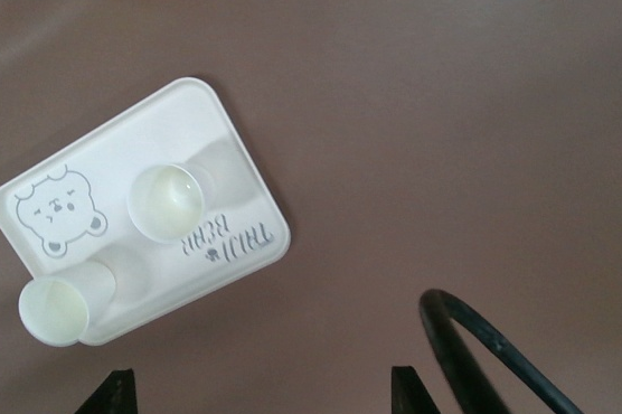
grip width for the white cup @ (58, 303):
6.8 centimeters.
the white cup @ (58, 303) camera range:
44.3 centimeters.
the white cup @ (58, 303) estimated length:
10.1 centimeters.
